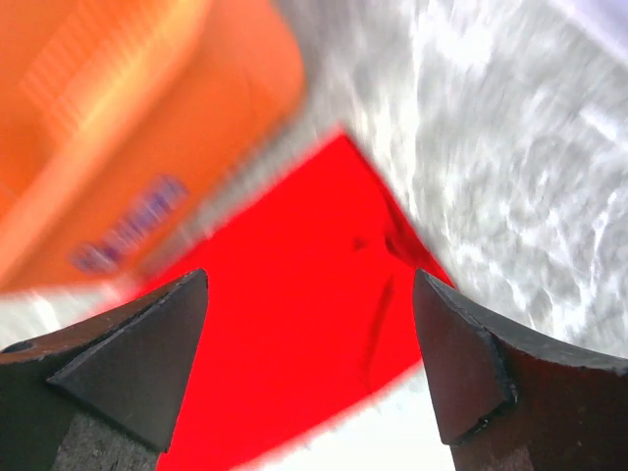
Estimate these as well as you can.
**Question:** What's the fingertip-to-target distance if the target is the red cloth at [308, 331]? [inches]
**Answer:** 8.1

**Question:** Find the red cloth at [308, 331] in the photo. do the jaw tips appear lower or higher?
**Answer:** higher

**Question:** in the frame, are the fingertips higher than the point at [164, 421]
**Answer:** yes

